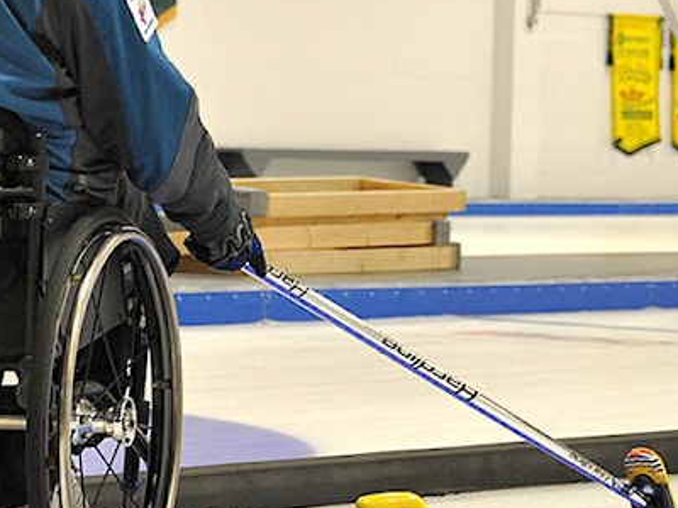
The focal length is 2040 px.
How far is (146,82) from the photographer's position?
2.48 metres

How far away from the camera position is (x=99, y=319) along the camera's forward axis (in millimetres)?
2559

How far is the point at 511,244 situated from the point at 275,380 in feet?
19.8

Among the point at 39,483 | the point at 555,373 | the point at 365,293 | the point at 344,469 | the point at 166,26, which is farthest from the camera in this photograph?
the point at 166,26

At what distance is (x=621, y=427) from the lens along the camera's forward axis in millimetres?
4757

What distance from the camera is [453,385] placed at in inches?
127

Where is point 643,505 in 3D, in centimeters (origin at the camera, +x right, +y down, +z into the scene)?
(47, 39, 318)

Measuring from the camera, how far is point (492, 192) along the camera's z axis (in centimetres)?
1644

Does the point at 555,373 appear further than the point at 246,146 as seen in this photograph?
No

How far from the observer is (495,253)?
34.6 feet

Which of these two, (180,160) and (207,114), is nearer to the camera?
(180,160)

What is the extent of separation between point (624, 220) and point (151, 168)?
42.9 feet

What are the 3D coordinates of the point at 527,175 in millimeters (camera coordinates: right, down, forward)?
(1525, -638, 16556)

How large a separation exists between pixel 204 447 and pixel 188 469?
0.88 meters

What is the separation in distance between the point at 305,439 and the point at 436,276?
3.92 meters

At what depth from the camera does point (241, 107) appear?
15008 mm

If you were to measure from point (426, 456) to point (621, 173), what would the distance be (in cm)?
1372

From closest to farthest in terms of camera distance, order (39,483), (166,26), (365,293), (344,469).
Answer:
(39,483), (344,469), (365,293), (166,26)

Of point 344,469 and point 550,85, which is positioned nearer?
point 344,469

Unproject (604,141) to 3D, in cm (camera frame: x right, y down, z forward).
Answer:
(220, -94, 1703)

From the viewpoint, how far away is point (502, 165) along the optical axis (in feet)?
54.0

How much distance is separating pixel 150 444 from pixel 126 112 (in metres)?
0.47

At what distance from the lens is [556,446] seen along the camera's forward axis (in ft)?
10.8
